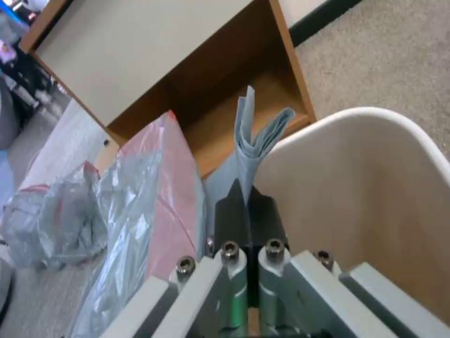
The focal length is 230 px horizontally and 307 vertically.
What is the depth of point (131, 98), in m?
0.454
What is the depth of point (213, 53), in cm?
73.0
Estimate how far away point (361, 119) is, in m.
0.201
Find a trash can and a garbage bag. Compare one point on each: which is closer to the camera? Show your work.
Trash can: at (358, 182), depth ≈ 23.8 cm
Garbage bag: at (54, 226), depth ≈ 78.8 cm
Comparison: 23.8 < 78.8
Closer: trash can
